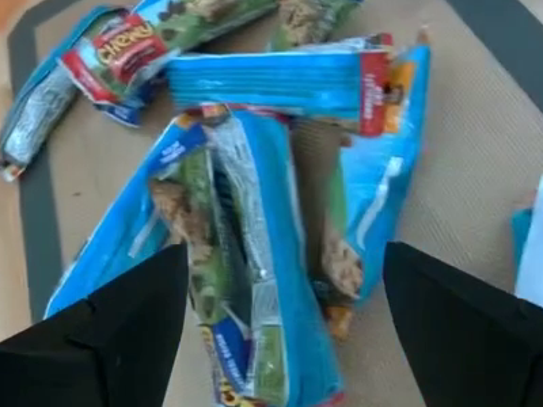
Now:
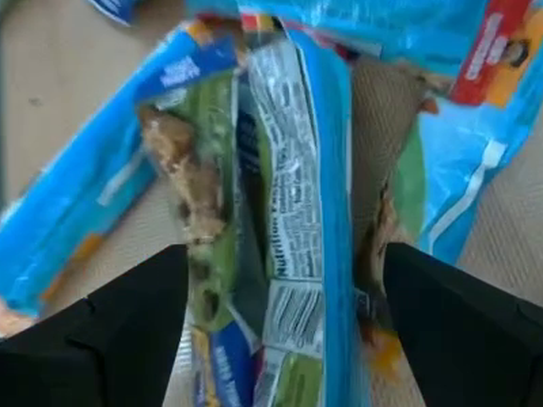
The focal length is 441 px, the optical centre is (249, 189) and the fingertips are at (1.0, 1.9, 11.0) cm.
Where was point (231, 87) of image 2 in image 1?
[206, 155]
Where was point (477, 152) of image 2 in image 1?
[381, 167]
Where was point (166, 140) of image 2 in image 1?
[167, 199]
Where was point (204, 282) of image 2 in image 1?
[202, 290]
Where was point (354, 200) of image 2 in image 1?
[304, 216]
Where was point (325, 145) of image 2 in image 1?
[264, 179]
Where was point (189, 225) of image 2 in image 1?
[188, 254]
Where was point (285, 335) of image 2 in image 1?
[262, 317]
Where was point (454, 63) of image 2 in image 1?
[353, 109]
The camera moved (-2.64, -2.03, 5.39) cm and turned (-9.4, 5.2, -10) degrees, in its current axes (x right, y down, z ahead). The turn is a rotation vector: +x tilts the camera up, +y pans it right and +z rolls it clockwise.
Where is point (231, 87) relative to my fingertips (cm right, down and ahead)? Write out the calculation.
Same point in image 1: (206, 155)
Lens distortion: small
Corrected for the turn = (206, 155) rotated by (9.4, -5.2, 10) degrees = (177, 69)
Disparity in x = 177 - 231 = -54 px
Pixels from centre = 177 - 249 = -72 px
Depth = (focal length · move right - pixels from centre · move ahead) / disparity = (441 · (-2.64) - (-72) · 5.39) / (-54) = (-1164.24 - (-388.08)) / (-54) = -776.16 / (-54) = 14.4 cm
Right of the camera = (x - centre x) · depth / focal length = (231 - 249) · 14.4 / 441 = -0.6 cm
Down from the camera = (y - centre y) · depth / focal length = (87 - 189) · 14.4 / 441 = -3.3 cm
From the fingertips = (right, down, depth) - fingertips = (-0.6, -3.3, 14.4) - (1.0, 1.9, 11.0) = (-1.6, -5.2, 3.4) cm
Between the fingers? no
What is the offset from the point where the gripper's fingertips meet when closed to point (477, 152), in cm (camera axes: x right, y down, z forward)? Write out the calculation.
Same point in image 1: (381, 167)
Lens distortion: small
Corrected for the turn = (381, 167) rotated by (9.4, -5.2, 10) degrees = (349, 115)
Disparity in x = 349 - 477 = -128 px
Pixels from centre = 349 - 249 = 100 px
Depth = (focal length · move right - pixels from centre · move ahead) / disparity = (441 · (-2.64) - 100 · 5.39) / (-128) = (-1164.24 - 539) / (-128) = -1703.24 / (-128) = 13.3 cm
Right of the camera = (x - centre x) · depth / focal length = (477 - 249) · 13.3 / 441 = 6.9 cm
Down from the camera = (y - centre y) · depth / focal length = (152 - 189) · 13.3 / 441 = -1.1 cm
From the fingertips = (right, down, depth) - fingertips = (6.9, -1.1, 13.3) - (1.0, 1.9, 11.0) = (5.9, -3.0, 2.3) cm
Between the fingers? no
